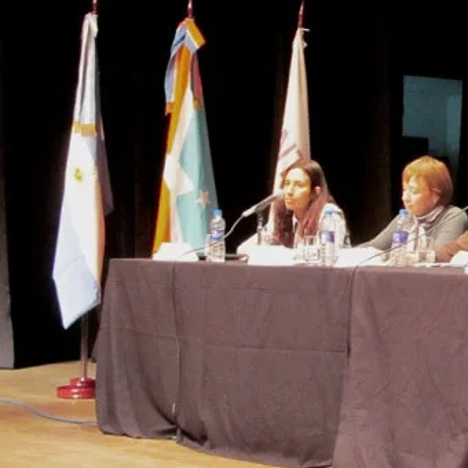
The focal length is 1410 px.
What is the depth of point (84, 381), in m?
6.309
